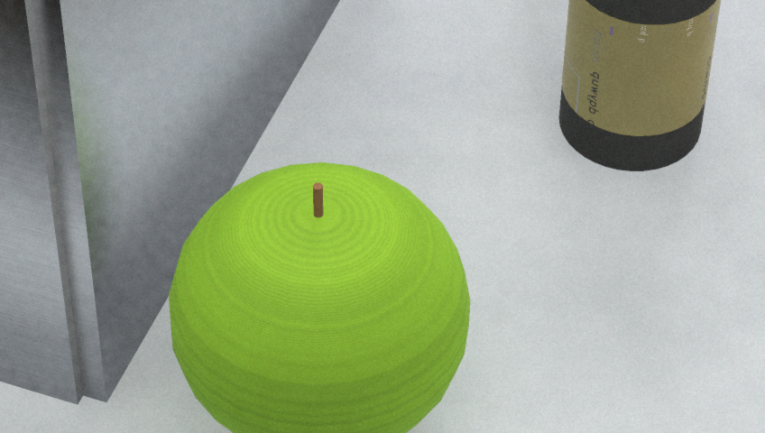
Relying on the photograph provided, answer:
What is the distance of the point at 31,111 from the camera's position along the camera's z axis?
0.568 metres

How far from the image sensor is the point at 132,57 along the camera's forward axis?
1.960ft

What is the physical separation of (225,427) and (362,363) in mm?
52

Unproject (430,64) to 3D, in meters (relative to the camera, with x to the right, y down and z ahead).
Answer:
(0.015, -0.048, 0.745)

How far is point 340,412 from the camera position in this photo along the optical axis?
0.593 metres

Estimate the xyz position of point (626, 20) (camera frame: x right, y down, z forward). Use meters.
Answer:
(0.070, -0.056, 0.671)

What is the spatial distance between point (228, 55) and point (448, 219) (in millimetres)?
83

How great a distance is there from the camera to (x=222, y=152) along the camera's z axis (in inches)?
27.12

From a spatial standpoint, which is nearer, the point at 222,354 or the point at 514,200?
the point at 222,354

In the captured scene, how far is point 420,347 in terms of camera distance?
1.952 feet

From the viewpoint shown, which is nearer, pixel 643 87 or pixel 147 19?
pixel 147 19

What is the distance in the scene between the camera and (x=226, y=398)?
600 millimetres

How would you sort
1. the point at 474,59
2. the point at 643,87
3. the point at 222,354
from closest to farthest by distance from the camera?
1. the point at 222,354
2. the point at 643,87
3. the point at 474,59

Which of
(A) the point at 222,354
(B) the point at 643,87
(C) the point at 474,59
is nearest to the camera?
(A) the point at 222,354

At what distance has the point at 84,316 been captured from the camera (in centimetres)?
62.4

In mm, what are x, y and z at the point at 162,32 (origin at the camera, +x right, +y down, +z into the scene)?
(-57, -48, 614)

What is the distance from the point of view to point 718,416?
647 mm

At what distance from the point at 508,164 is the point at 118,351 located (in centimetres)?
14.0

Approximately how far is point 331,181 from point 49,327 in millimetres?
87

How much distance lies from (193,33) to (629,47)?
0.129 metres

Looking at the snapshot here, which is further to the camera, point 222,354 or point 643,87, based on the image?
point 643,87

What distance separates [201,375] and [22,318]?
0.058 meters

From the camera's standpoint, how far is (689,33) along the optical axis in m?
0.677
